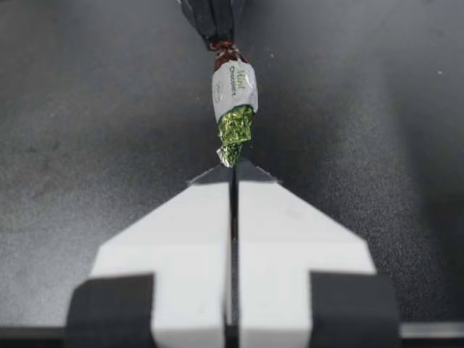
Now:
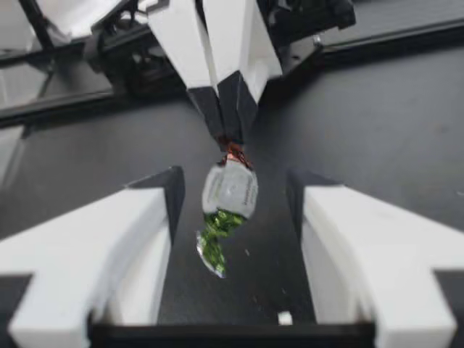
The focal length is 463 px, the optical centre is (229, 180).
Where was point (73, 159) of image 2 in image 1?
[25, 31]
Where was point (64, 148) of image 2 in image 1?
[14, 19]
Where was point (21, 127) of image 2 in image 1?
out of view
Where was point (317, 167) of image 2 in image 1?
[292, 40]
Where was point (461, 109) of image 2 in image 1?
out of view
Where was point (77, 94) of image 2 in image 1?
out of view
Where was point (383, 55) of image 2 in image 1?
out of view
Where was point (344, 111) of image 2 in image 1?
out of view
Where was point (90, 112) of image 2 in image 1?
out of view
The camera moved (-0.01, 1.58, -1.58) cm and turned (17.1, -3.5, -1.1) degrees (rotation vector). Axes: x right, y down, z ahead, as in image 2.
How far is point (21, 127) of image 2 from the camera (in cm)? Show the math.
In image 1: out of view, so can't triangulate
Depth by eye ≈ 64.0 cm
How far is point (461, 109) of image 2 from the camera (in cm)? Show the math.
In image 1: out of view, so can't triangulate
Depth by eye ≈ 49.9 cm
